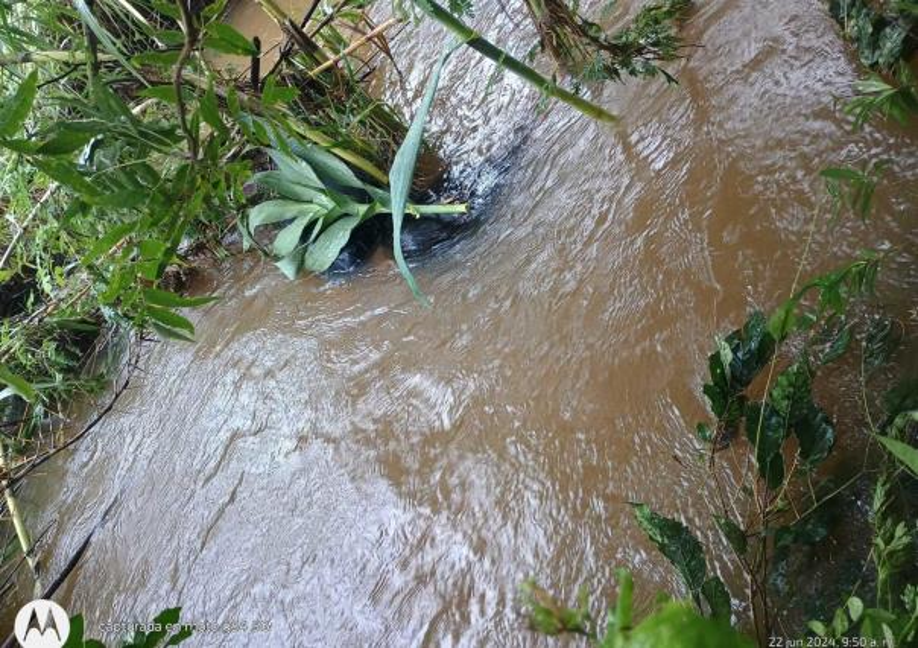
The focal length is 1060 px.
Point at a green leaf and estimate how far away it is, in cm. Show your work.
Location: (408, 174)
Edge pixels: (417, 298), (450, 46)
Span in the image = √((450 − 417)² + (298 − 46)²) = 254 px
Physical span ≈ 48.6 cm
Depth = focal length × physical span ÷ span in the image = 1060 × 48.6 ÷ 254 = 202.8 cm
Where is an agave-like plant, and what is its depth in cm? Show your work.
Location: (336, 201)
Edge pixels: (245, 244), (415, 162)
Span in the image = √((415 − 245)² + (244 − 162)²) = 189 px
Physical span ≈ 46.4 cm
Depth = focal length × physical span ÷ span in the image = 1060 × 46.4 ÷ 189 = 260.2 cm
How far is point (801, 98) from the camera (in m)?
2.079
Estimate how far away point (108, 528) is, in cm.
268.7
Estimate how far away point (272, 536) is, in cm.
234.3
